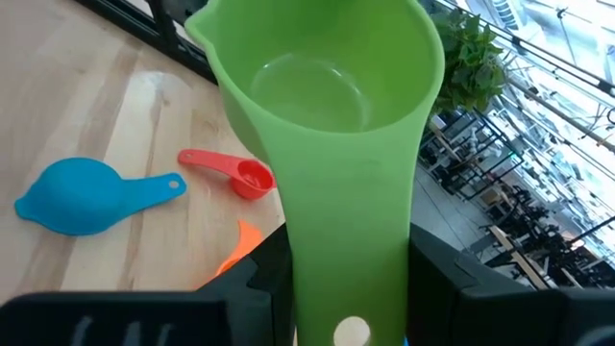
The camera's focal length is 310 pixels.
- What's the camera's distance to point (x=531, y=64)? In mm, please. Roughly is fine.
- 4230 mm.
- What's the camera's distance to point (x=229, y=29)? In mm, please. Roughly is fine.
- 104 mm.
- What's the camera's distance to point (x=254, y=51)? In mm, please. Roughly is fine.
- 116 mm.
- What's the camera's distance to point (x=319, y=106)? In mm, please. Roughly is fine.
- 125 mm.
- What's the camera's distance to point (x=487, y=238)? In mm, please. Roughly is fine.
- 2594 mm.
- What's the camera's distance to point (x=487, y=190)? In mm, please. Roughly is fine.
- 4412 mm.
